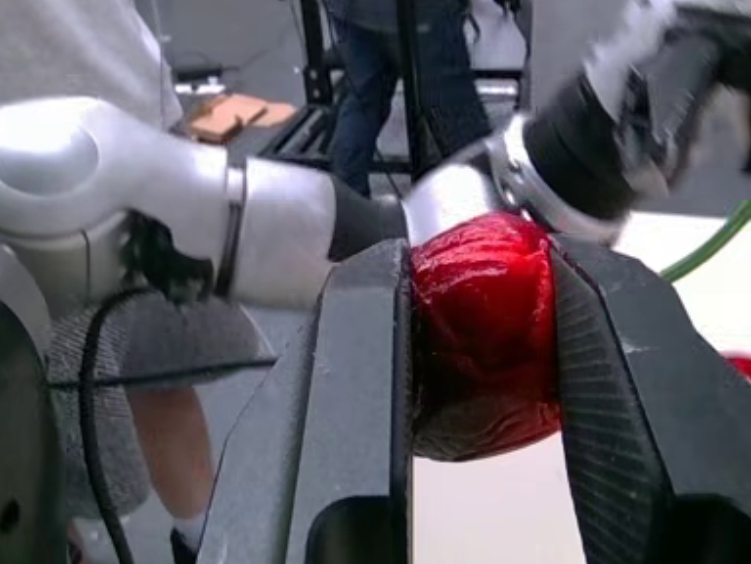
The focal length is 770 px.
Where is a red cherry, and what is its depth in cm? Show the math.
Position in the image: (485, 376)
Edges: (475, 221), (488, 455)
Span in the image = √((488 - 475)² + (455 - 221)²) = 234 px
Physical span ≈ 3.0 cm
Depth = focal length × physical span / span in the image = 770 × 3.0 / 234 = 9.9 cm
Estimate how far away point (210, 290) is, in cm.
32.0
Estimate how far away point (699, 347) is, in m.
0.069
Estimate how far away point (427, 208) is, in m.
0.348
